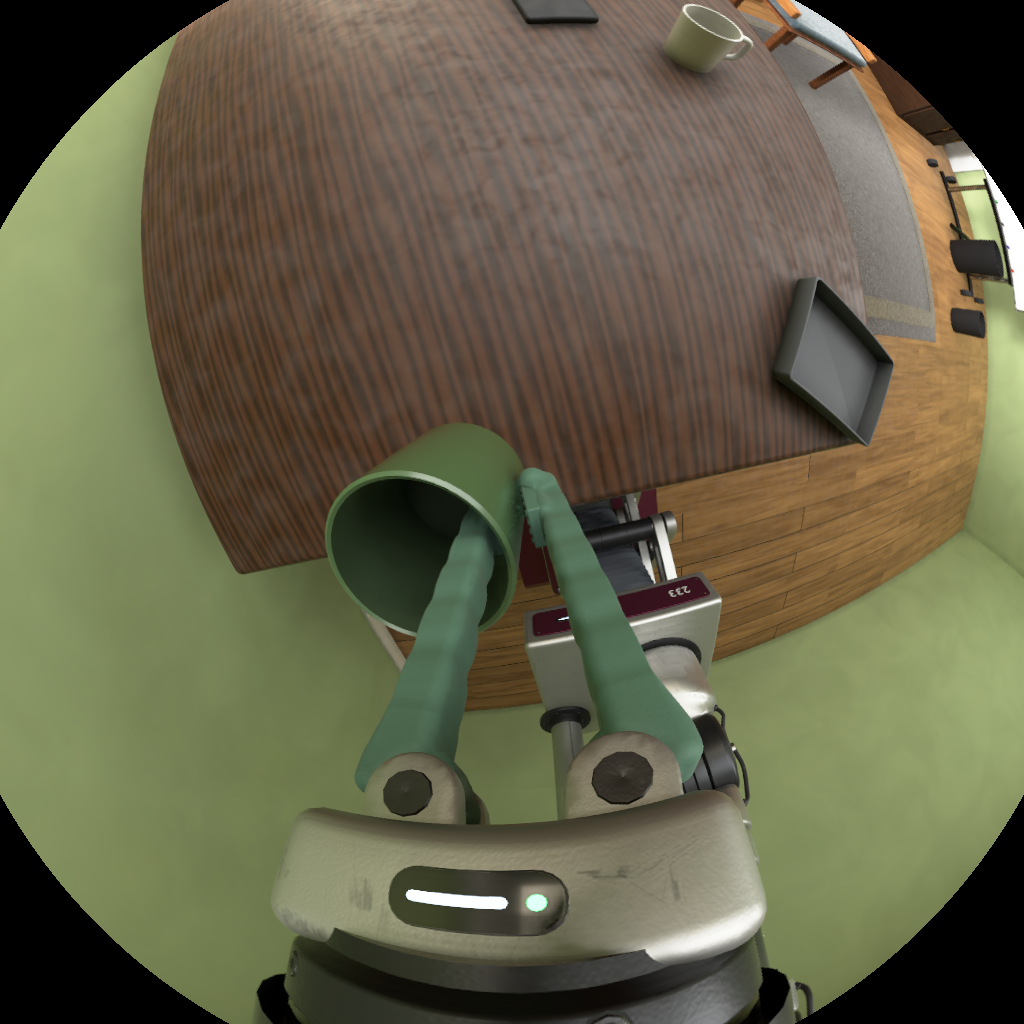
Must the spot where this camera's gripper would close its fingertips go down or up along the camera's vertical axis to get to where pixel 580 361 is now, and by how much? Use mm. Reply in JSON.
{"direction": "up", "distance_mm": 150}

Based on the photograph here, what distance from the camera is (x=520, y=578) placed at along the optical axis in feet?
4.998

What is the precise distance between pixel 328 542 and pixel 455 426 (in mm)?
89

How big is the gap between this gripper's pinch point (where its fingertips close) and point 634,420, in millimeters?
253

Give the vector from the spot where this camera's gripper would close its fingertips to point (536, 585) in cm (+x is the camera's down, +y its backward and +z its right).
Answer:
(28.5, -113.9, 9.0)

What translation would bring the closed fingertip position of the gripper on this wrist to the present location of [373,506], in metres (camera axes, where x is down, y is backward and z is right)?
(0.004, 0.002, -0.073)

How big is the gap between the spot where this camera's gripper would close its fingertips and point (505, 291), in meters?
0.256

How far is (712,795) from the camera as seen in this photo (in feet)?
0.083

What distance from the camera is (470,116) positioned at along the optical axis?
20.9cm

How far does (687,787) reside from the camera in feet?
0.915

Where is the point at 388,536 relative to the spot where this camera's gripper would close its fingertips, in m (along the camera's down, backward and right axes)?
(0.020, -0.012, -0.070)

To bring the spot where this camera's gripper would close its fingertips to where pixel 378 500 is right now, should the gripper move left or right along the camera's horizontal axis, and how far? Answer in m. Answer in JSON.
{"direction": "left", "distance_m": 0.073}

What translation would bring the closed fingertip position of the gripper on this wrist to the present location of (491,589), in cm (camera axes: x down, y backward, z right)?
(4.4, 1.0, -1.2)

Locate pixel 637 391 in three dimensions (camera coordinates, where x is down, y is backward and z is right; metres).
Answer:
(-0.131, -0.352, 0.137)

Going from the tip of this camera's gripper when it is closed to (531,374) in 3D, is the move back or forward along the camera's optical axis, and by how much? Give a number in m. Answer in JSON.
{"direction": "forward", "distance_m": 0.174}

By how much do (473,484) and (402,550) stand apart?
0.282 ft

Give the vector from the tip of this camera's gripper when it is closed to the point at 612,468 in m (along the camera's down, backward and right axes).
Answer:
(-0.043, -0.217, 0.113)

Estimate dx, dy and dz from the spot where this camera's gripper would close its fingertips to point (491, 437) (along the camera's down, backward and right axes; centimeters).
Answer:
(-3.2, -0.8, -1.3)

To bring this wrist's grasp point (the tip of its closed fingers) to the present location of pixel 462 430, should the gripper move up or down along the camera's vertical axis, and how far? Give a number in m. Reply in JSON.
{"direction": "up", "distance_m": 0.034}
